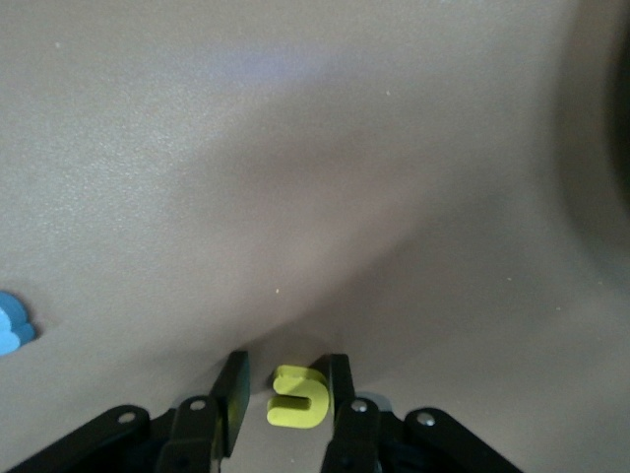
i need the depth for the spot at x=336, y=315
15.6 cm

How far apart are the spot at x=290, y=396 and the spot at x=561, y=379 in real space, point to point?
12.2 cm

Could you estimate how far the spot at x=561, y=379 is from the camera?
17.1 cm

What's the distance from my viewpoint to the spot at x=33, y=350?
14.9 cm

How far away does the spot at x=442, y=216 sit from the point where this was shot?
15.2 cm

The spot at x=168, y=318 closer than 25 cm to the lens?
yes

